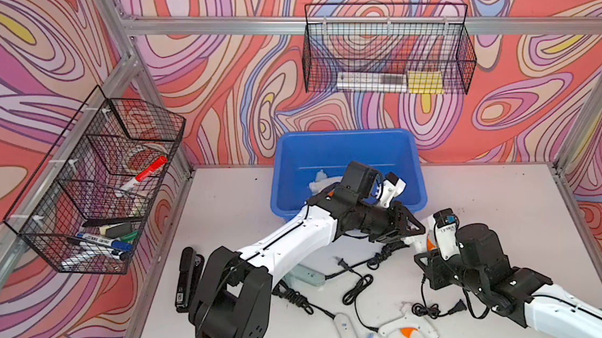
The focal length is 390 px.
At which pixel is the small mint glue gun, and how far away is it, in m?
(321, 177), 1.163 m
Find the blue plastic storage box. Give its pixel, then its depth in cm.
(304, 154), 116.5 cm
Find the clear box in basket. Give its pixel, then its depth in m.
(347, 81), 0.838 m
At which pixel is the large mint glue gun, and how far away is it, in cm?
(307, 274), 96.0 cm
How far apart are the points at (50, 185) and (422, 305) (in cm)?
74.2
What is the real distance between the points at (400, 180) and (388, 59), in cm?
35.3
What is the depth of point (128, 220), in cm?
75.1
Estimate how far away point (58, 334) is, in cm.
74.0
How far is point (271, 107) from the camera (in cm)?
111.4
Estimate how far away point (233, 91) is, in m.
1.07
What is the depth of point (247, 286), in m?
0.50
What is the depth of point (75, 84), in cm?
78.7
